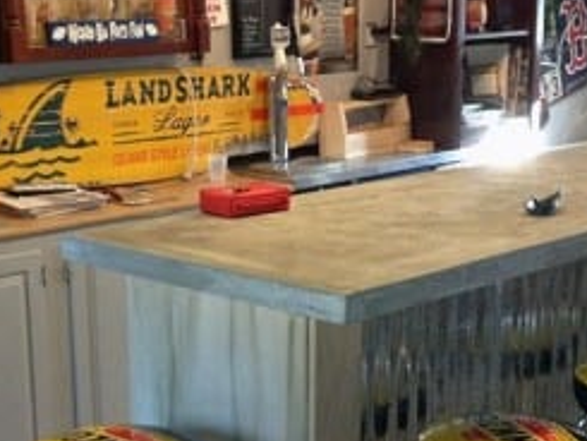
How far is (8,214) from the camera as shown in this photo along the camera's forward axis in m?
3.68

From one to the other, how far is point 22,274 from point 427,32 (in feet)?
6.56

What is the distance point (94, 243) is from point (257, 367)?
0.40 meters

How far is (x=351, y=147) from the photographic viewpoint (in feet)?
15.4

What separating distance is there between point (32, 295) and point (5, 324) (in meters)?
0.11

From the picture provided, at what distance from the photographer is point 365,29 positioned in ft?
16.2

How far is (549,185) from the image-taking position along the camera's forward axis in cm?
317

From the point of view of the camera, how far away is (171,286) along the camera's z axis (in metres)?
2.48

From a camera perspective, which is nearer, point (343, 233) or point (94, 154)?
point (343, 233)

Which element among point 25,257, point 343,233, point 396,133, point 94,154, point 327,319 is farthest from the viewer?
point 396,133

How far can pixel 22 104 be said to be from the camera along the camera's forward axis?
390 centimetres

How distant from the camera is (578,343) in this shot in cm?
308

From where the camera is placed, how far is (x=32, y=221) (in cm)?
360

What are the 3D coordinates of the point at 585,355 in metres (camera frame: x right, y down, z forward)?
(0.69, 0.32, 3.11)

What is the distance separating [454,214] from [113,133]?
64.2 inches

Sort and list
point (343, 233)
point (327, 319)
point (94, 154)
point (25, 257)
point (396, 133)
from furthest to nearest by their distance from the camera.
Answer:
point (396, 133) > point (94, 154) > point (25, 257) > point (343, 233) > point (327, 319)

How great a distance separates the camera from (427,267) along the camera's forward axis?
2.31 metres

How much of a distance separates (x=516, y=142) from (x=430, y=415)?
277 centimetres

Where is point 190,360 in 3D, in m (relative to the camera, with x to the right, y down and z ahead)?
(-0.20, 0.27, 2.54)

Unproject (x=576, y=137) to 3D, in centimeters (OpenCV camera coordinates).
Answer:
(130, -38, 610)

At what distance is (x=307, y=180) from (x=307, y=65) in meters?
0.60

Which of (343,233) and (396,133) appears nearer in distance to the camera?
(343,233)
